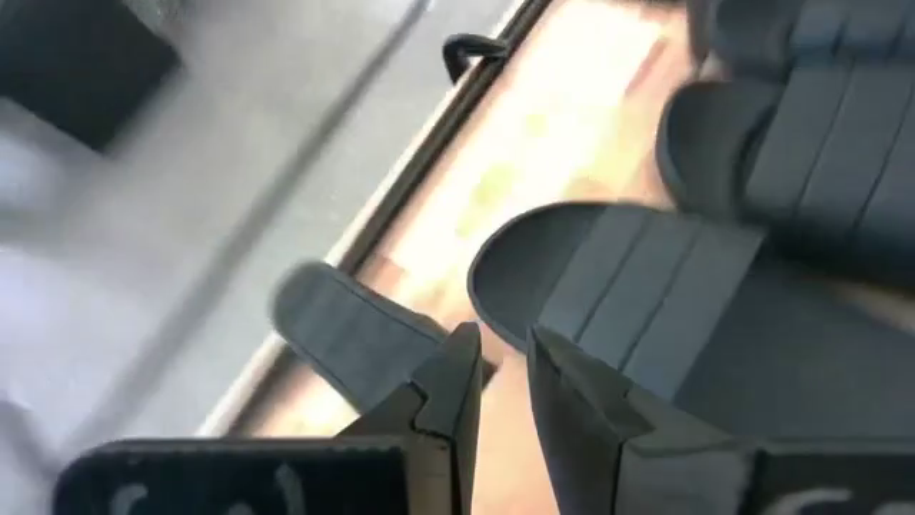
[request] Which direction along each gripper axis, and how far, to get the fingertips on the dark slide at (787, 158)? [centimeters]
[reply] 13.6 centimeters right, then 2.9 centimeters up, then 11.4 centimeters forward
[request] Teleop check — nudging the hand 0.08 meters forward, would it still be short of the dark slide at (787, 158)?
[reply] Yes
